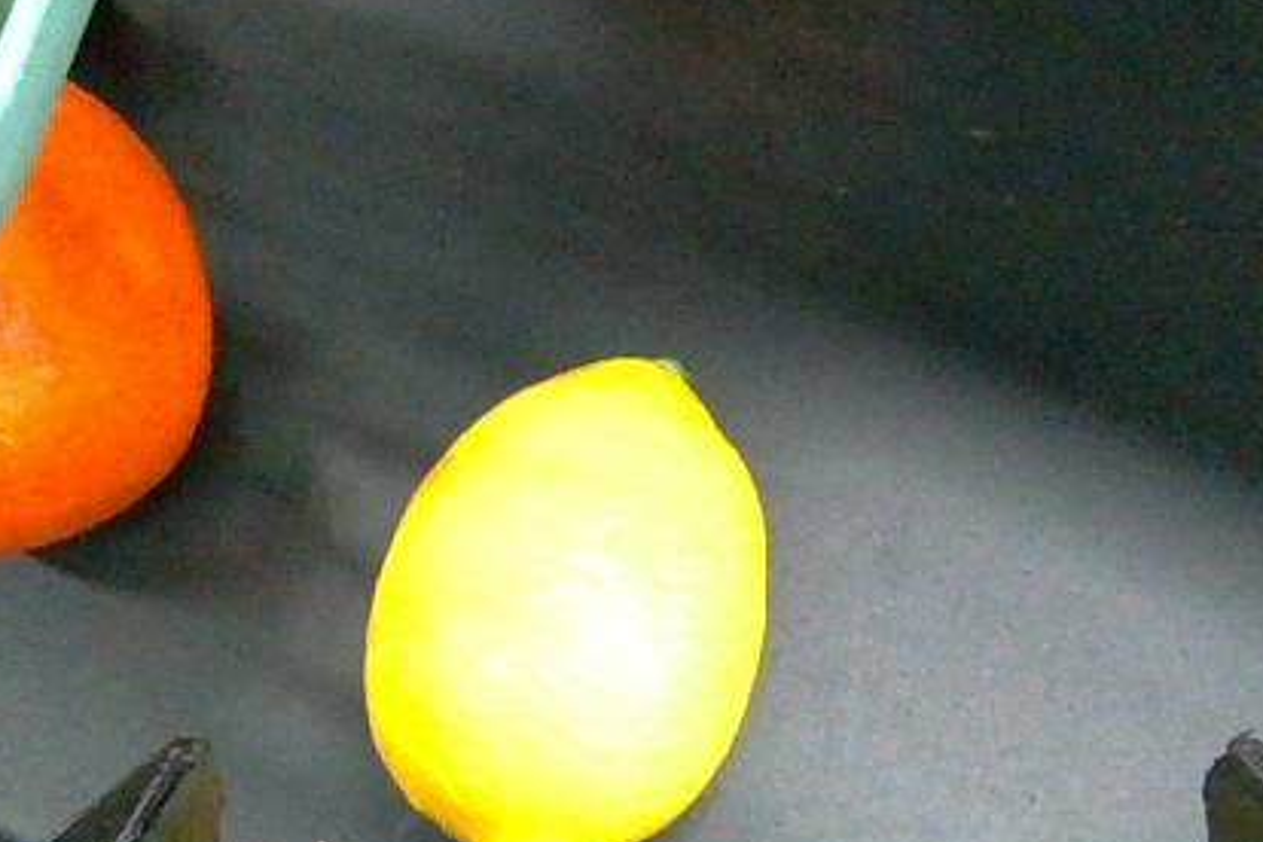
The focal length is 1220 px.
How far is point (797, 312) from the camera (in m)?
0.255
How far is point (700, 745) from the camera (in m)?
0.189
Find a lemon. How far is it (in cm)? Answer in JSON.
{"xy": [565, 633], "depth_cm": 17.8}
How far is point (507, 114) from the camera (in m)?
0.276
